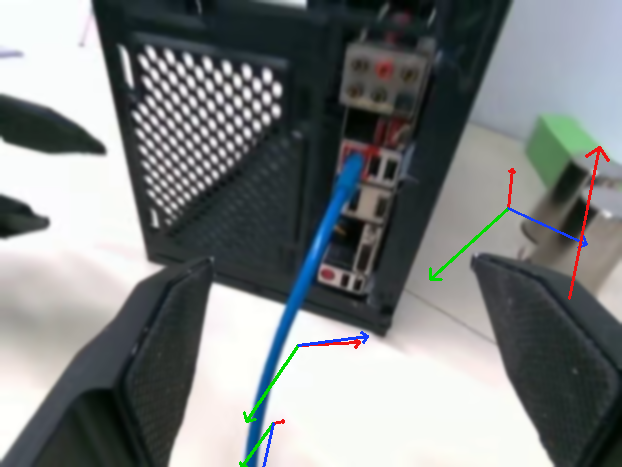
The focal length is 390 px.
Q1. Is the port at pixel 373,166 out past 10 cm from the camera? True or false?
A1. true

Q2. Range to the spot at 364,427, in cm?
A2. 21.8 cm

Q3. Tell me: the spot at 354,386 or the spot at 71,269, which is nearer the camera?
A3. the spot at 354,386

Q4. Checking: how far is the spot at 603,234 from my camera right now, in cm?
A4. 27.8 cm

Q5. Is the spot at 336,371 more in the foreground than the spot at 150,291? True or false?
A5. false

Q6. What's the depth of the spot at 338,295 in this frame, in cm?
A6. 26.1 cm

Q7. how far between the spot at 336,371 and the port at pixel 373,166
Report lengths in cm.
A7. 13.3 cm

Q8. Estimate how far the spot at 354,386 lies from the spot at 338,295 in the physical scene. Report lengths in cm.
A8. 5.9 cm

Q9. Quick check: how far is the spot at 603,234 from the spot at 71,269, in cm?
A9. 39.8 cm

